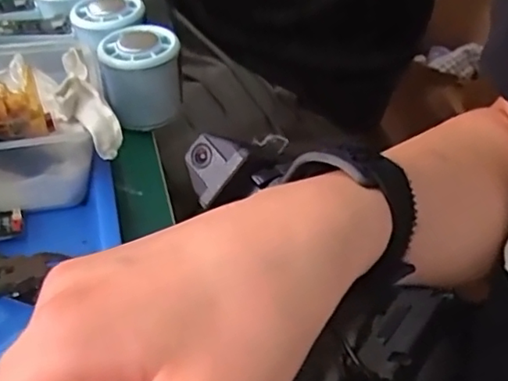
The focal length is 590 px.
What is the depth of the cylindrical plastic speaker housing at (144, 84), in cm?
43.0
